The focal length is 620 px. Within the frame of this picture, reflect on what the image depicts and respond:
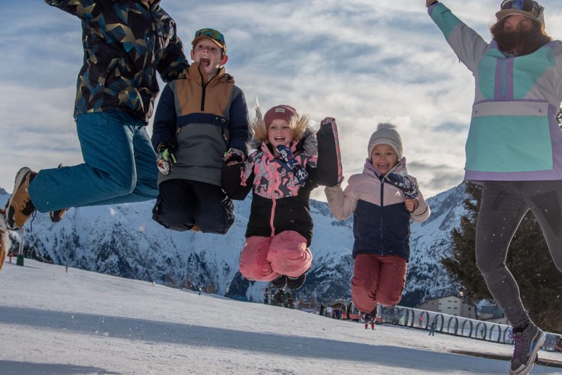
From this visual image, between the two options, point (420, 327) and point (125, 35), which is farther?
point (420, 327)

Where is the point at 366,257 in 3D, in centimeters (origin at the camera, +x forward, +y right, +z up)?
(598, 83, -68)

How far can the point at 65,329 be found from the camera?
330 inches

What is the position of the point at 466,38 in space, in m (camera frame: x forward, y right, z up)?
(4.94, 1.50, 1.21)

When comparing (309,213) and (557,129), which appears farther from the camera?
(309,213)

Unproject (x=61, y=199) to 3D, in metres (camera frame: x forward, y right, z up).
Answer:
(5.19, -1.80, -0.09)

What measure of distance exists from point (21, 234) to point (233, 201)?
338 inches

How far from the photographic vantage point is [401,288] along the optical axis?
19.5ft

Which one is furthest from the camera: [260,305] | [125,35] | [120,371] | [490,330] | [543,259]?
[490,330]

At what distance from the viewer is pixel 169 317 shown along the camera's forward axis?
15.3 metres

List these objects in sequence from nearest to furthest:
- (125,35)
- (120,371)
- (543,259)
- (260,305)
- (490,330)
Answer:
(120,371)
(125,35)
(543,259)
(260,305)
(490,330)

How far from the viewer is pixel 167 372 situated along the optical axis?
4649 mm

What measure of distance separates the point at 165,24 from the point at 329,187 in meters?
2.10

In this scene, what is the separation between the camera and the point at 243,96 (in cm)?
592

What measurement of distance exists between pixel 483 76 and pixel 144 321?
1031 cm

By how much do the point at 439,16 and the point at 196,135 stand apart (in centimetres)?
236

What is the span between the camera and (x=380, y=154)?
5957 millimetres

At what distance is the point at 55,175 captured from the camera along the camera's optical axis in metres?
5.31

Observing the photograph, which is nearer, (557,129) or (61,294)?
(557,129)

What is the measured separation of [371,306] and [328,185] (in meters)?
1.35

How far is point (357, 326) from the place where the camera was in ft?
91.9

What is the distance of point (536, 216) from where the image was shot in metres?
4.67

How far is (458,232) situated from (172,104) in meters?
16.0
